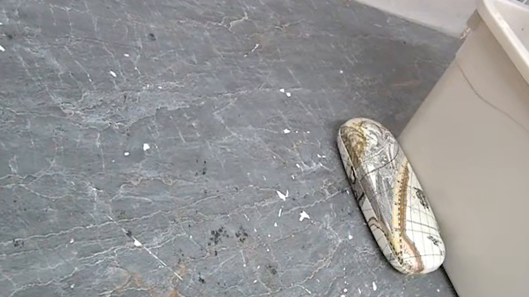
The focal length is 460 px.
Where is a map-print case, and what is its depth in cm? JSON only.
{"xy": [392, 205], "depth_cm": 40.5}
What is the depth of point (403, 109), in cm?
57.6
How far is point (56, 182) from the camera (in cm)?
29.1
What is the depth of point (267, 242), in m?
0.352
